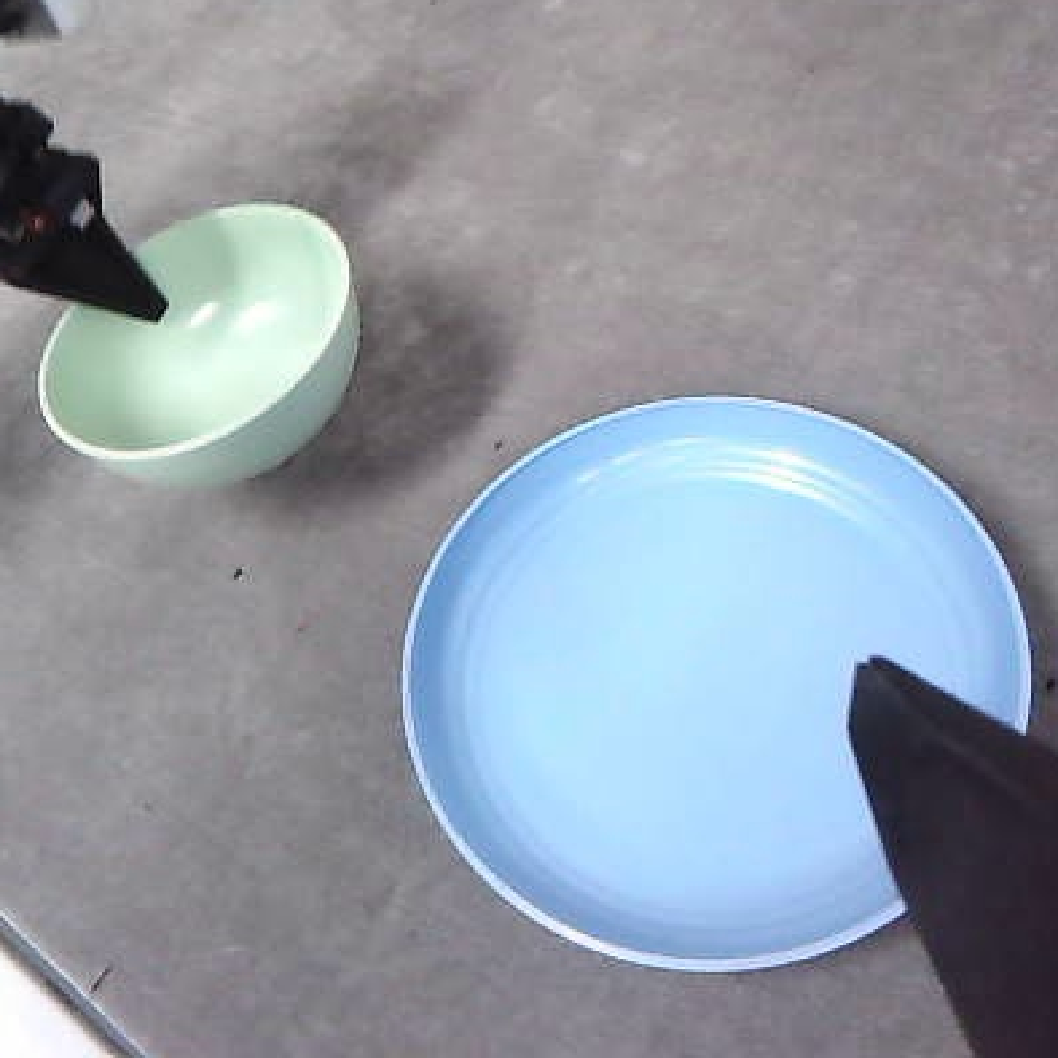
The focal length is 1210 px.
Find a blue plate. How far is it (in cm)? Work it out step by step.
Position in the image: (648, 613)
Edge pixels: (542, 924), (865, 433)
Size in pixels = sqrt((865 - 542)**2 + (924 - 433)**2) = 588 px
Real size ~ 19.8 cm
Depth = focal length * real size / size in pixels = 1210 * 19.8 / 588 = 40.7 cm
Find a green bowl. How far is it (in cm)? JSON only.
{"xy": [197, 398], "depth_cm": 53.7}
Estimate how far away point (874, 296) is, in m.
0.483
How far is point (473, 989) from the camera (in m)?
0.382
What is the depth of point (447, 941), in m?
0.392
